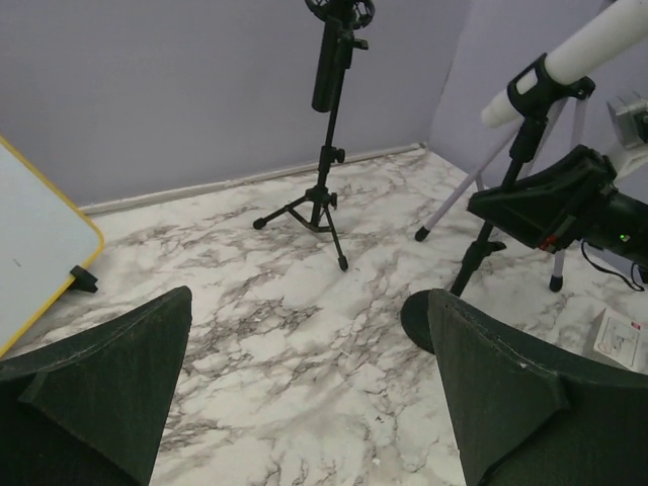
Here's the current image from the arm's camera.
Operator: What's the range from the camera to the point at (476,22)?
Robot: ~86.9 cm.
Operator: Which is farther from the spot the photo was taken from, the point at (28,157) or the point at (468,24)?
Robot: The point at (468,24).
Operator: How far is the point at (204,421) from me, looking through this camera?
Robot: ~40.9 cm.
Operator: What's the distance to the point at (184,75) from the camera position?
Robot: ~61.7 cm.
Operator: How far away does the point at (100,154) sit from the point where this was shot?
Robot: ~62.0 cm.
